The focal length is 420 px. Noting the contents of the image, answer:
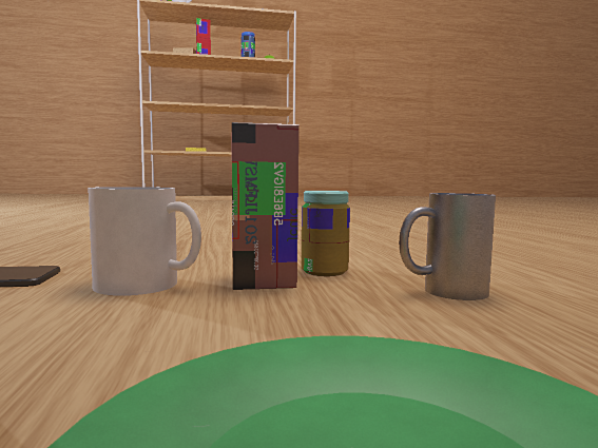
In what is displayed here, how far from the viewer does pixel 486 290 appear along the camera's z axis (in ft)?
1.422

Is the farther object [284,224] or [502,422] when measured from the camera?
[284,224]

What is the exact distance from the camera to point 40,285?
18.41 inches

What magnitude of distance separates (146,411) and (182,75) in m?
2.824

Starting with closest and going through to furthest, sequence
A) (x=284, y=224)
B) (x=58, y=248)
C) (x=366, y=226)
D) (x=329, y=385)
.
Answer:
1. (x=329, y=385)
2. (x=284, y=224)
3. (x=58, y=248)
4. (x=366, y=226)

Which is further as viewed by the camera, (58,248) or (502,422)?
(58,248)

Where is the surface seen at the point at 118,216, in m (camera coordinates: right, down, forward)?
(-0.180, -0.007, 0.421)

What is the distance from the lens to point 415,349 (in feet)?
0.874

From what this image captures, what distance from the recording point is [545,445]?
183 mm

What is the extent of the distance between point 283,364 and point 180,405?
0.066 meters

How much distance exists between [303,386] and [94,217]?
304mm

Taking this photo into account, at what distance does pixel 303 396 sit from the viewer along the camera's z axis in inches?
8.92

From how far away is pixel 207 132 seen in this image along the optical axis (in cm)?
279.0

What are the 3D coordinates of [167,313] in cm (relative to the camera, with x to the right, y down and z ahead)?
(-11.8, 8.0, 37.5)

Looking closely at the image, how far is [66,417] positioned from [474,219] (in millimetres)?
371

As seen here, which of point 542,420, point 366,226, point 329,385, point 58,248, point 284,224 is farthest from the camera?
point 366,226

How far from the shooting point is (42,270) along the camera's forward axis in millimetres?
503

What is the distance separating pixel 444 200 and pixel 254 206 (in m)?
0.198

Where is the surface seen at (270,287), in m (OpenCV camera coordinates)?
(-0.031, 0.070, 0.462)

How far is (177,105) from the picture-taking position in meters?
2.152

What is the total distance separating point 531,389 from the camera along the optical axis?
219mm

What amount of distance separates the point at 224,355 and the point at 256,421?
5.7 cm
